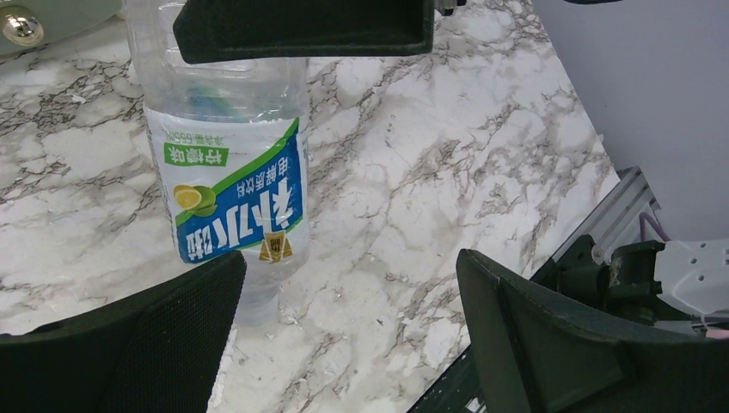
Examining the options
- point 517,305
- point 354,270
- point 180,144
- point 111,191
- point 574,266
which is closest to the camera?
point 517,305

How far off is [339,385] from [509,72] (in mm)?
485

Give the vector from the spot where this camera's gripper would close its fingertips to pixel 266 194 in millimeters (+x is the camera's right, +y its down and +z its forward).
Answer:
(-35, -25, 5)

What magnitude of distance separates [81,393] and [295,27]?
10.8 centimetres

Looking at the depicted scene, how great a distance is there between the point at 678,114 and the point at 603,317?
68.5cm

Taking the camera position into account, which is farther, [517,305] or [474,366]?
[474,366]

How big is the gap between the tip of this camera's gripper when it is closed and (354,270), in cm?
23.7

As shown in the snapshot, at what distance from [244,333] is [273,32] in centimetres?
27.3

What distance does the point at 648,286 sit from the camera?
0.40m

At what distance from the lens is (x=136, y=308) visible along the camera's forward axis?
8.7 cm

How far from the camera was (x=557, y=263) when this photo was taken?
52.7 cm

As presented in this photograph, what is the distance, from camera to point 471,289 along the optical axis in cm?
13.2

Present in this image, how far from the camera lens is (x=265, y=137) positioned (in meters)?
0.14

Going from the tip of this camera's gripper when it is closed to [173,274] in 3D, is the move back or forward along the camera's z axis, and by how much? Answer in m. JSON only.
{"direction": "forward", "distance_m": 0.156}

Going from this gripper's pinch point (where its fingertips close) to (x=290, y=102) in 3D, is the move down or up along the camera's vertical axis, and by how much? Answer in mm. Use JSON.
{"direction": "up", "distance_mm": 61}

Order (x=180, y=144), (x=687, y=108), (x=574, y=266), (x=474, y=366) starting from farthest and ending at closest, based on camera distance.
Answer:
(x=687, y=108) → (x=574, y=266) → (x=474, y=366) → (x=180, y=144)

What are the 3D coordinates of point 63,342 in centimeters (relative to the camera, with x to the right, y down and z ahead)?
(-5.1, 2.2, 6.2)

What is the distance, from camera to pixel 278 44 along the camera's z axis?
0.12 metres

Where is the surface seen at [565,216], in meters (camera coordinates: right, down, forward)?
(0.296, 0.008, 0.556)

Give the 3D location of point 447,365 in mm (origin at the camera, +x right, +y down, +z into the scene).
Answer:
(89, 172, 415)

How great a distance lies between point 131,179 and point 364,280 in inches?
8.98

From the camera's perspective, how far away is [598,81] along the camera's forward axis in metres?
0.64

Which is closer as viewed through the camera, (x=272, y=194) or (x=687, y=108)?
(x=272, y=194)

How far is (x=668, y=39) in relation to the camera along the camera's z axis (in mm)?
543

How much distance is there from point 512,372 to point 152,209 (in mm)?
304

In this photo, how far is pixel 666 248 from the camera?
402mm

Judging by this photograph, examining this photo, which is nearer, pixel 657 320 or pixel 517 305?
pixel 517 305
